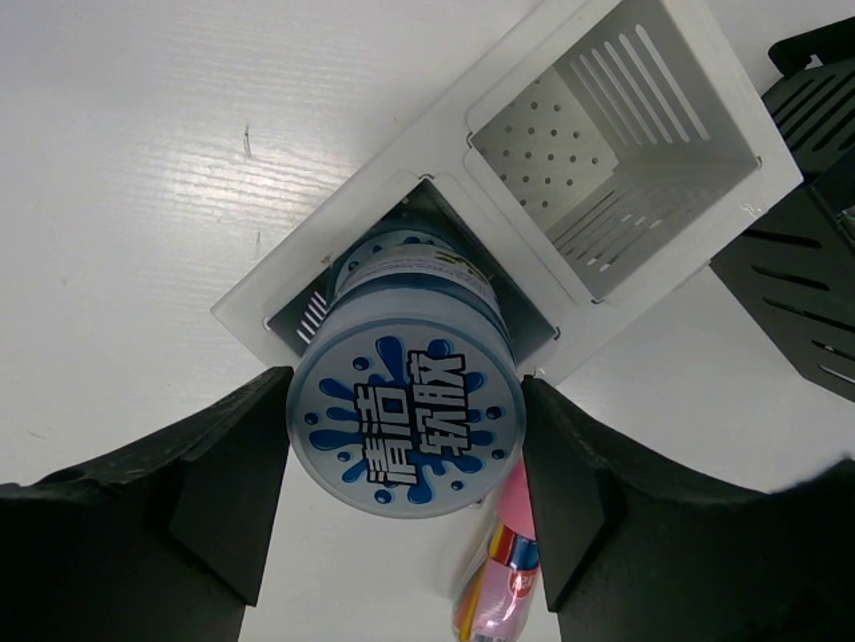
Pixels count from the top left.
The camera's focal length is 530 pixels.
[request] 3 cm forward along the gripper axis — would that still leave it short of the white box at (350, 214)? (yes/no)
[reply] yes
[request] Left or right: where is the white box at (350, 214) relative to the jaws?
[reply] left
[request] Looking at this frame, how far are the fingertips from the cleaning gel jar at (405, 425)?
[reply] 2.3 cm
